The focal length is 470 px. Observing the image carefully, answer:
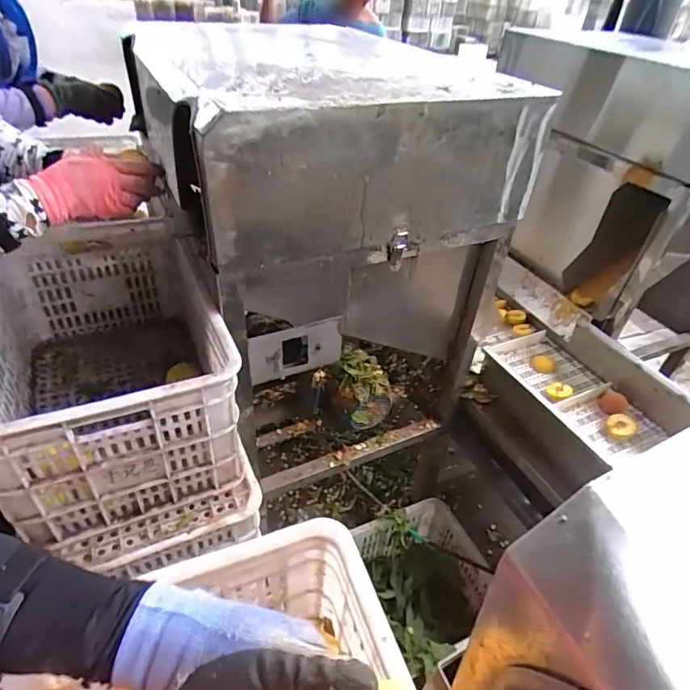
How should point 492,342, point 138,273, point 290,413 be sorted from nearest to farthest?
point 138,273 < point 290,413 < point 492,342

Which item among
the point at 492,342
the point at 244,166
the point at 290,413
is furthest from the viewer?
the point at 492,342

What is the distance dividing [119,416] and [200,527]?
0.270m

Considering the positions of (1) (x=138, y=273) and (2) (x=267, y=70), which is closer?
(2) (x=267, y=70)

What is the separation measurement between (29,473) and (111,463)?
98mm

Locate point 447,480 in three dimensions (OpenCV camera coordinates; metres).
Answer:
(0.372, 0.492, 1.698)

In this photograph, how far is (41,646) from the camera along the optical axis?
293mm

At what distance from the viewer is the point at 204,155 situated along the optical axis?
581mm

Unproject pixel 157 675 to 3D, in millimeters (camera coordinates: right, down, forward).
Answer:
(-117, 207, 292)

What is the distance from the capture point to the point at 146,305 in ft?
3.510

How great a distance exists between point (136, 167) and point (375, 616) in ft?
2.172

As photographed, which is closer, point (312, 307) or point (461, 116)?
point (461, 116)

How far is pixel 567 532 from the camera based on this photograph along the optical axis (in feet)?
0.583

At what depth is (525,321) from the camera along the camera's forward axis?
1.635 metres

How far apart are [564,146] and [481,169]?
1003 millimetres

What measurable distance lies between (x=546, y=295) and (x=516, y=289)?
0.412ft

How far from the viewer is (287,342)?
0.905 metres

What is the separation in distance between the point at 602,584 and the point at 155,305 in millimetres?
1076

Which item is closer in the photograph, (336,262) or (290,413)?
(336,262)

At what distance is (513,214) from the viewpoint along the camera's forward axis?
36.54 inches

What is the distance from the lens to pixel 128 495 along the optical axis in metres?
0.728

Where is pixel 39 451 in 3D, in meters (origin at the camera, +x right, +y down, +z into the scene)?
(-0.400, 0.139, 0.611)

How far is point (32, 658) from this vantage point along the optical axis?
0.291 m
